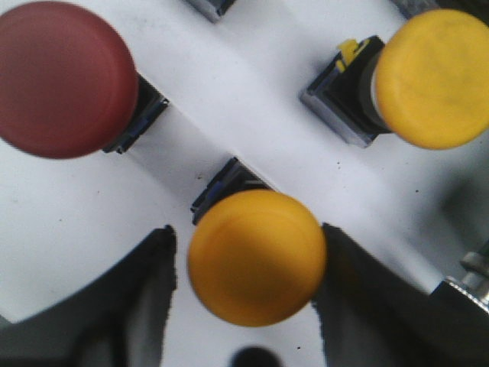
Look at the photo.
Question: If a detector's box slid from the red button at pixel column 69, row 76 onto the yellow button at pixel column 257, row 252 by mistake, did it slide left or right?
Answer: right

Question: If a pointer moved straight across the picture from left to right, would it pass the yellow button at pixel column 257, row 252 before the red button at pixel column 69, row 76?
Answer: no

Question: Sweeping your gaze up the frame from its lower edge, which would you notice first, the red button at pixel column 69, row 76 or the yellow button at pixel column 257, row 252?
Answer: the yellow button

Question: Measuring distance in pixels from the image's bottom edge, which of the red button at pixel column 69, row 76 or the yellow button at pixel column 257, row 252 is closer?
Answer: the yellow button

